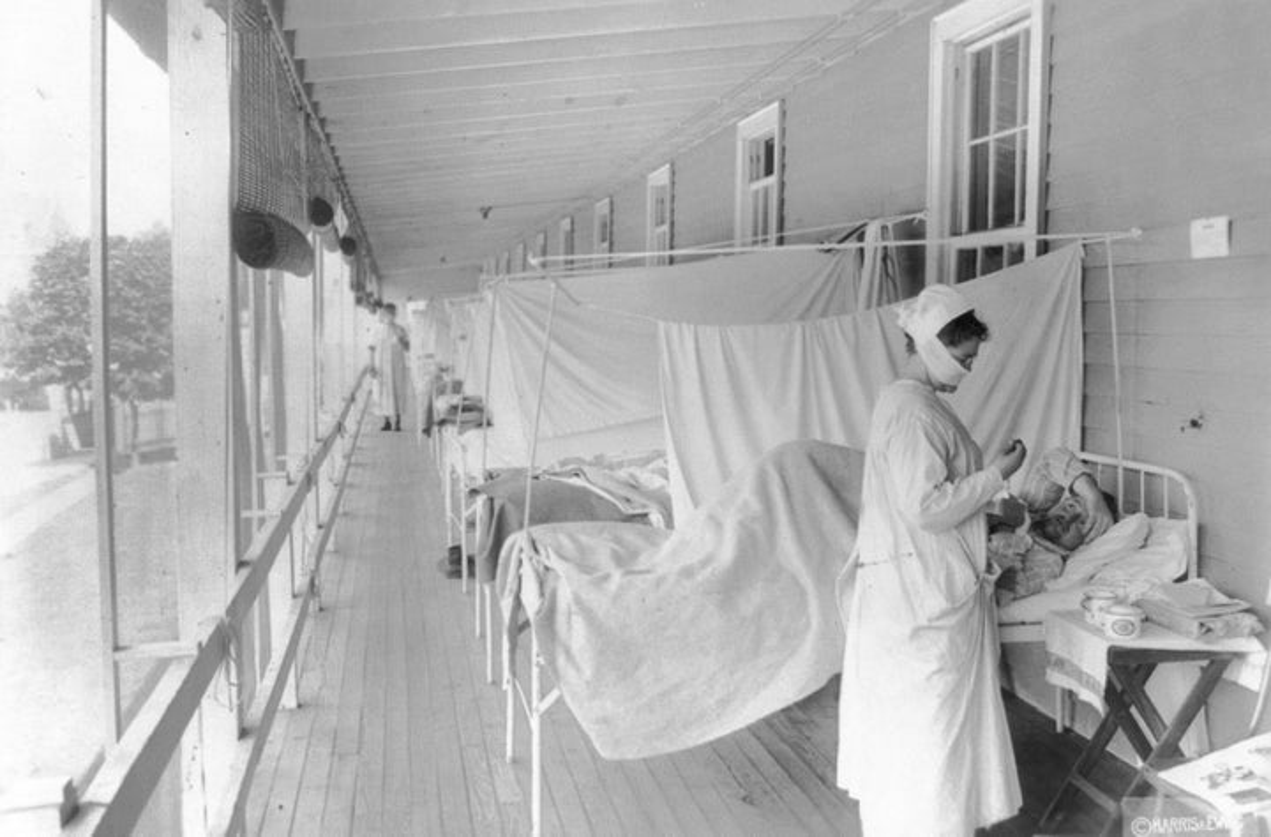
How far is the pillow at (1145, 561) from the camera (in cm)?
361.5
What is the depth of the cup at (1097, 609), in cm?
318.6
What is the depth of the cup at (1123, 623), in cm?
305.9
